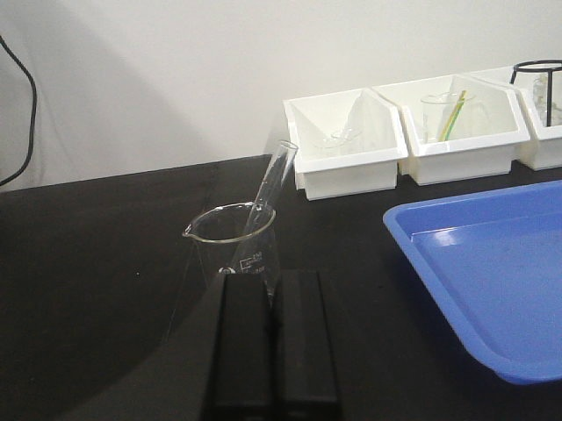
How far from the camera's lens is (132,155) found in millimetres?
879

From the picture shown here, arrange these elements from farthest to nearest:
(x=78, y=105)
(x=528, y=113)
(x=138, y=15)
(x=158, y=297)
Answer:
(x=78, y=105) > (x=138, y=15) > (x=528, y=113) > (x=158, y=297)

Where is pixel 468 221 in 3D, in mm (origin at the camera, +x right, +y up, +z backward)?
(230, -32, -487)

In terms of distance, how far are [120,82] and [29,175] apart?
280 mm

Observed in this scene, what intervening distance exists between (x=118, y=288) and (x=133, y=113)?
453 millimetres

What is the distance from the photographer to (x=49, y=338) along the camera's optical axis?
1.393 feet

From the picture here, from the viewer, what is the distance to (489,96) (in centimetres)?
62.3

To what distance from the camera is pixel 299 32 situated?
31.02 inches

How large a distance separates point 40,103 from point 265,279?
0.68m

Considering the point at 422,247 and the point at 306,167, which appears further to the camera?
the point at 306,167

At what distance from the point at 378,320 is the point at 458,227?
0.588 feet

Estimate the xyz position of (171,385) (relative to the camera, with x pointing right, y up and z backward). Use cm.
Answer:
(-1.5, -3.1, -7.0)

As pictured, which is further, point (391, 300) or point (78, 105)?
point (78, 105)

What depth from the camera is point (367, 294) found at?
409 mm

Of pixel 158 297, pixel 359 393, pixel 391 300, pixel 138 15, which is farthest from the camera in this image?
pixel 138 15

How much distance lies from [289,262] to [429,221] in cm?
16.5

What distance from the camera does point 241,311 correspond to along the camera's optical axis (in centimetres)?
9.6

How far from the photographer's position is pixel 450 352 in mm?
329

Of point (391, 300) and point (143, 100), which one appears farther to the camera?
point (143, 100)

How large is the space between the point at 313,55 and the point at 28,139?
579 mm

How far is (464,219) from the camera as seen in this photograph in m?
0.49

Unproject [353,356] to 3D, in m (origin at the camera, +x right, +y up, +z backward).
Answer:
(0.017, -0.031, -0.081)

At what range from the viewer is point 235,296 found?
0.331 ft
